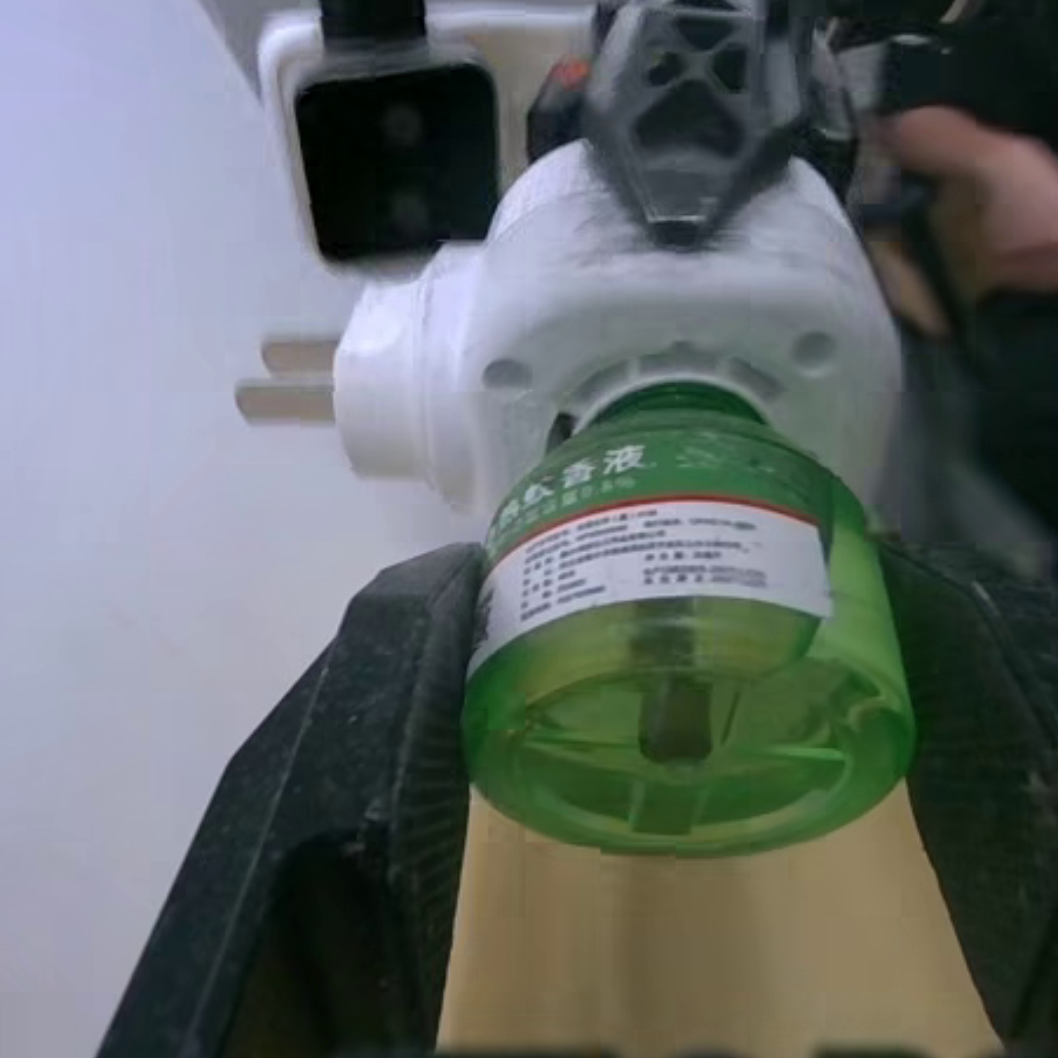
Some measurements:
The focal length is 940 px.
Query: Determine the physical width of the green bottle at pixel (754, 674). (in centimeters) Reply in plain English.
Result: For the green bottle at pixel (754, 674), the width is 3.5 cm.
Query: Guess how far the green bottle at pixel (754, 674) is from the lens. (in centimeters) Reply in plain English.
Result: The estimated depth of the green bottle at pixel (754, 674) from the camera is 7.1 cm.
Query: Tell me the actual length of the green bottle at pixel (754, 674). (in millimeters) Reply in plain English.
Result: Tip to tip, the green bottle at pixel (754, 674) measures about 49 mm.
